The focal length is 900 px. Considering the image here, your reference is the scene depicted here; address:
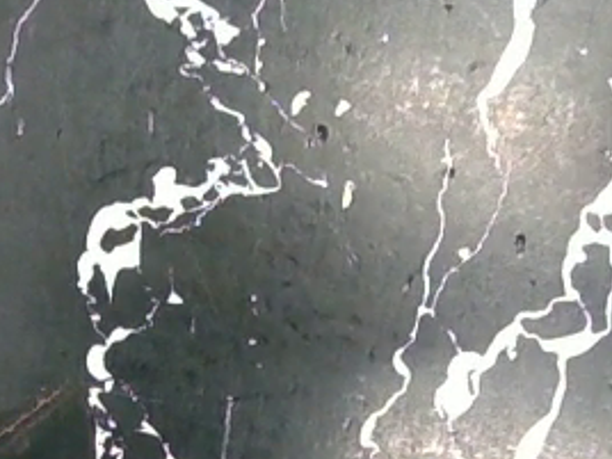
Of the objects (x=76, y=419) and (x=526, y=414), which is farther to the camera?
(x=526, y=414)

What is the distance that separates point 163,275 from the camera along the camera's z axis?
255 millimetres

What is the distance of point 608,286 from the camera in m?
0.253

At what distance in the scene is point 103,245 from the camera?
0.837ft

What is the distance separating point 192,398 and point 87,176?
6.9 centimetres

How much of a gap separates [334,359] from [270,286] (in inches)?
1.09

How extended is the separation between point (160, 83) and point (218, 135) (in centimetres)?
2.1

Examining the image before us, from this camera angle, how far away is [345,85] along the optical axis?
25.2 cm

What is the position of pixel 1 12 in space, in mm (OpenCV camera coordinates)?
(-82, -58, 253)

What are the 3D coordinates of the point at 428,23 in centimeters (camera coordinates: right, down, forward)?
(3.4, -5.7, 25.2)

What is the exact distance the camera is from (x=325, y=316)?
255 millimetres

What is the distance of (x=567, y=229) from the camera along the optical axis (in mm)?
253

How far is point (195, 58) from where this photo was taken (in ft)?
0.830

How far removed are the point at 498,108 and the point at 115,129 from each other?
0.107 meters

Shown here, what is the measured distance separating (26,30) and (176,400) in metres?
0.110

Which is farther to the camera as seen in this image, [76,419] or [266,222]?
[266,222]

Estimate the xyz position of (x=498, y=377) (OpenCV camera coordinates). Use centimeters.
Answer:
(5.6, 4.3, 25.4)

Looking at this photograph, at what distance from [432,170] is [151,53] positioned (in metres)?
0.084

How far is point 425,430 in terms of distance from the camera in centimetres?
25.5

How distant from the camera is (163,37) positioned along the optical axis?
0.253 m

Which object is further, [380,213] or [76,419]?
[380,213]
